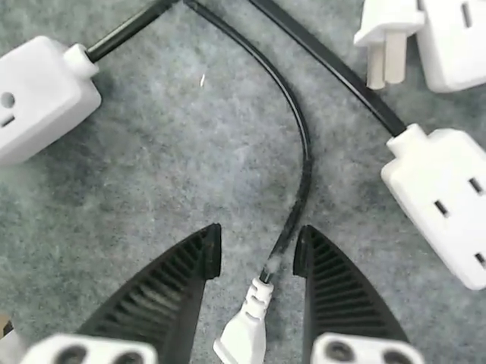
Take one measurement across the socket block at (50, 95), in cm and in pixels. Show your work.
Actual span ≈ 3.9 cm
Edge pixels: (50, 39), (50, 143)
Span in the image = 143 - 39 = 104 px
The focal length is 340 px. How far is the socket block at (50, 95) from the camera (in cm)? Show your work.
Distance = focal length · actual span / span in the image = 340 · 3.9 / 104 = 12.8 cm
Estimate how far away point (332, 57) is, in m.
0.121
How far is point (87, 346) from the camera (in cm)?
7.2
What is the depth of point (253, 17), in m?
0.124
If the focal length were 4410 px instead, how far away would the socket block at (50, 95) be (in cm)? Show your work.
Distance = focal length · actual span / span in the image = 4410 · 3.9 / 104 = 165.4 cm
